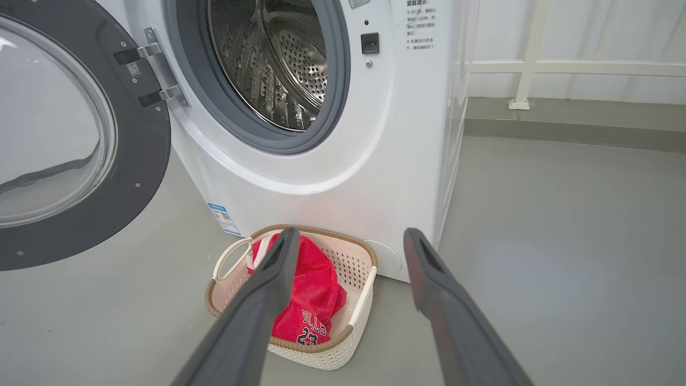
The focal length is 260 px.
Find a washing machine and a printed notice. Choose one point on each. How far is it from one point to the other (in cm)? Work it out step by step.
Washing machine: at (298, 93), depth: about 83.7 cm
Printed notice: at (420, 23), depth: about 27.8 cm
Difference in the image plane: about 28.4 cm
Depth difference = 83.7 - 27.8 = 55.9 cm
Distance = sqrt(difference in the image plane^2 + depth difference^2) = sqrt(28.4^2 + 55.9^2) = 62.7 cm
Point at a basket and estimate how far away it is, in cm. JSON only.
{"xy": [349, 252], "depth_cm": 56.3}
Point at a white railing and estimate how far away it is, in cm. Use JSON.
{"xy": [532, 66], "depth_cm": 102.6}
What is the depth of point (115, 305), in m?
0.702
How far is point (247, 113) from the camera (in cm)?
57.4
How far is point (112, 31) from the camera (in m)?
0.419
